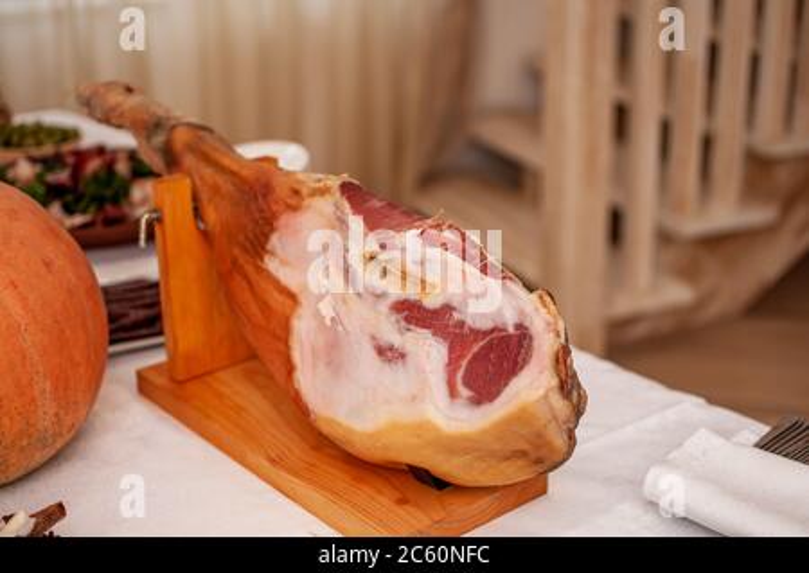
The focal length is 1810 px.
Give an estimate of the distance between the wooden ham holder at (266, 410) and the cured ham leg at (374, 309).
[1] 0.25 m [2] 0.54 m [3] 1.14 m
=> 1
